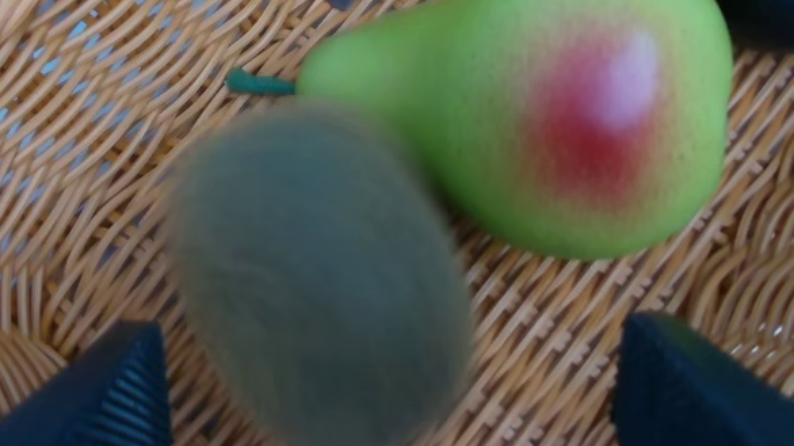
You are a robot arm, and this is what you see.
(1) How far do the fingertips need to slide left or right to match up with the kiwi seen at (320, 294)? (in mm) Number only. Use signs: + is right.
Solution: -12
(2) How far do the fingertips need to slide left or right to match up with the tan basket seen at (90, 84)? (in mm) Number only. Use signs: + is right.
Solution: -69
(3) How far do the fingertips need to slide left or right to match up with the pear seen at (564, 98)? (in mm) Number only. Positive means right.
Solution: 35
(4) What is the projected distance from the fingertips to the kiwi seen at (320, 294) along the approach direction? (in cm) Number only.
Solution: 3.0
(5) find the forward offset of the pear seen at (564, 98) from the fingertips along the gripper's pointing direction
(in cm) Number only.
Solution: 4.9
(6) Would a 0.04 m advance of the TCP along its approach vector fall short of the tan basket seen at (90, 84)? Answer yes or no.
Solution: Yes.
